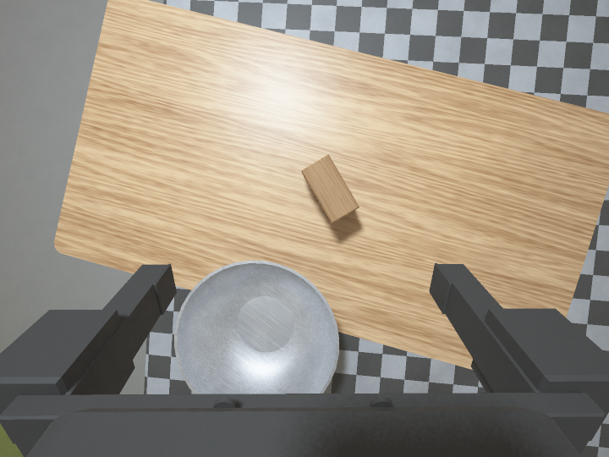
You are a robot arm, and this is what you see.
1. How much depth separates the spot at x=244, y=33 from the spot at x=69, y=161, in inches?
38.3
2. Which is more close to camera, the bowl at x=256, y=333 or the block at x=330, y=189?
block
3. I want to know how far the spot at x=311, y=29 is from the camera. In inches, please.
14.9
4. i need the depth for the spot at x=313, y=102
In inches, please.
15.0
